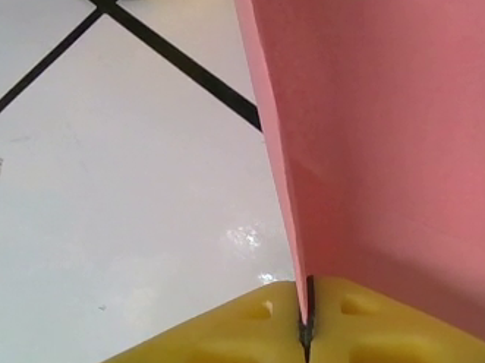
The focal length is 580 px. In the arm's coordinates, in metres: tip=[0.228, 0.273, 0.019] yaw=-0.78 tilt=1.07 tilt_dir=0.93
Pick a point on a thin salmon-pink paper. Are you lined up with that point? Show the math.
Thin salmon-pink paper: pixel (415, 8)
Spot straight below the gripper: (324, 329)
Error right in the picture ≈ 0.025 m
Error up in the picture ≈ 0.061 m
Picture right, in the arm's axes = (cos(yaw), sin(yaw)) = (cos(-0.78), sin(-0.78)) = (0.711, -0.703)
Picture up, in the arm's axes = (-sin(yaw), cos(yaw)) = (0.703, 0.711)
Move = error right * picture right + error up * picture up = 0.025 * (0.711, -0.703) + 0.061 * (0.703, 0.711) = (0.061, 0.026) m
Target = tip + move = (0.228, 0.273) + (0.061, 0.026) = (0.289, 0.299) m
Length of the move = sqrt(0.061^2 + 0.026^2) = 0.066 m
Lined up (within 0.02 m)? 0.066 >= 0.02, so no
